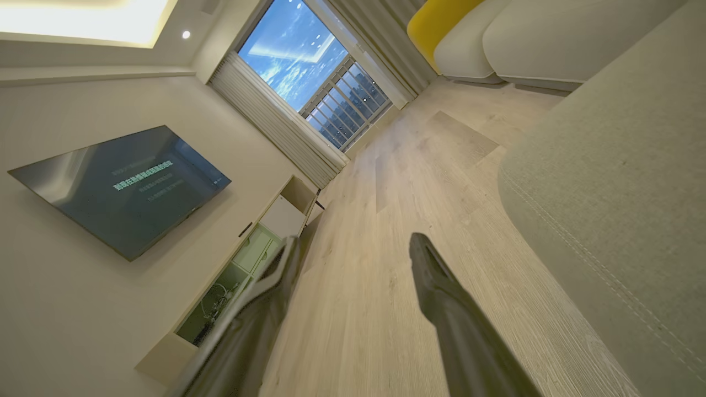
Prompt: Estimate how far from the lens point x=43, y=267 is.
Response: approx. 1.188 meters

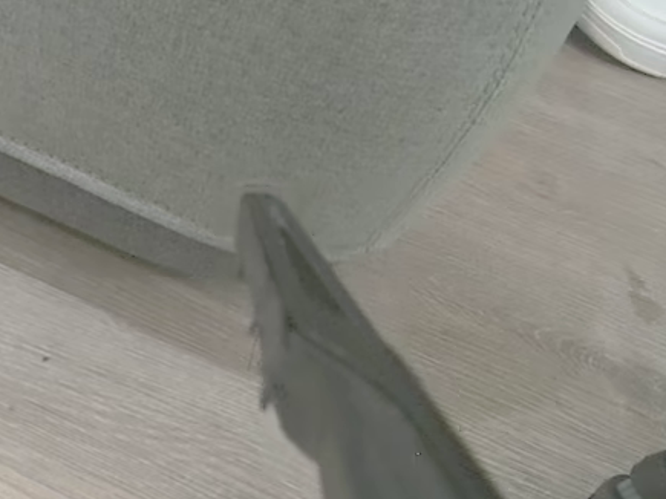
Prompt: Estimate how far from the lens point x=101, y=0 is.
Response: approx. 0.240 meters

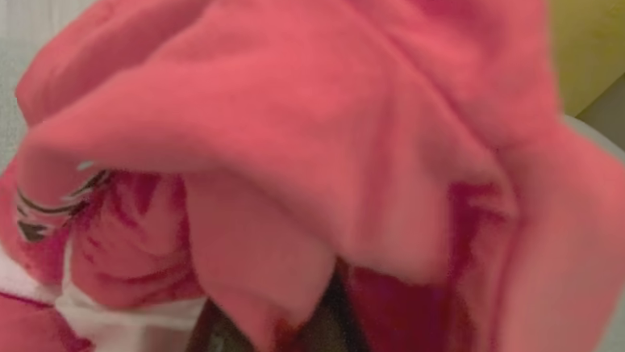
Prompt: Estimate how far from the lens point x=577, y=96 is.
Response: approx. 0.883 meters

